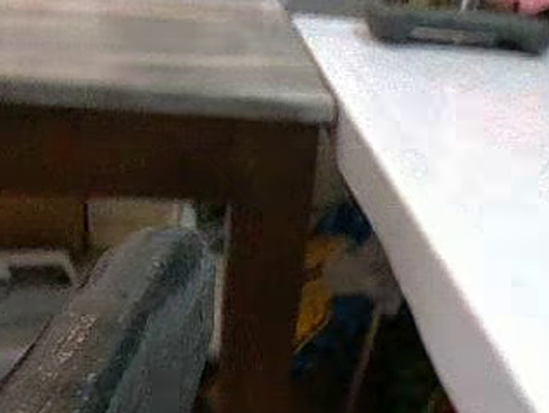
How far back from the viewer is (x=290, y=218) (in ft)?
1.75

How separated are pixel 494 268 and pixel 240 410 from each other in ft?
1.35

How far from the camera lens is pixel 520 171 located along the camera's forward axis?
0.39m

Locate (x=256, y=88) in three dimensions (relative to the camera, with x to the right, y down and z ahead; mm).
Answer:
(-11, -80, 485)

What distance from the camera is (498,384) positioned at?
0.23 meters

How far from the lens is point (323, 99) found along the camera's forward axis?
48.4cm

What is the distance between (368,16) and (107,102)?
0.33 m

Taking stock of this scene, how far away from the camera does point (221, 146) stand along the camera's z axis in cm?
49.4

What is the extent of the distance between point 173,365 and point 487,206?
0.29 metres

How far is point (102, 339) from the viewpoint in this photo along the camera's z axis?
72 millimetres

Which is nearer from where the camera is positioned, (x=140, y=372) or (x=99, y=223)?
(x=140, y=372)

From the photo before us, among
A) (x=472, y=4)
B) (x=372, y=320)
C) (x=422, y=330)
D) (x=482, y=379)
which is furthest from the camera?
(x=372, y=320)

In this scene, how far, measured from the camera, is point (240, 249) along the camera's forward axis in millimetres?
552

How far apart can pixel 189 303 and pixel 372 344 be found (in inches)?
35.08

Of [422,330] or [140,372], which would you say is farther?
[422,330]

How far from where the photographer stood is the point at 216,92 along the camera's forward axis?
0.47 metres

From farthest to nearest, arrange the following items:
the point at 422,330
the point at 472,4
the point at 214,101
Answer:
the point at 472,4 → the point at 214,101 → the point at 422,330

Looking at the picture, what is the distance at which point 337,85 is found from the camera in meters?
0.53

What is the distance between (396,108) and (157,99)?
16.1 centimetres

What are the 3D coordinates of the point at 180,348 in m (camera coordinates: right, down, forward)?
(-0.011, 0.017, 0.087)

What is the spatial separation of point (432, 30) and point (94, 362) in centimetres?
66.9

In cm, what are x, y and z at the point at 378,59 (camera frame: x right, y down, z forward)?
(9.5, -13.2, 62.8)

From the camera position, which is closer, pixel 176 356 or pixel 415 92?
pixel 176 356
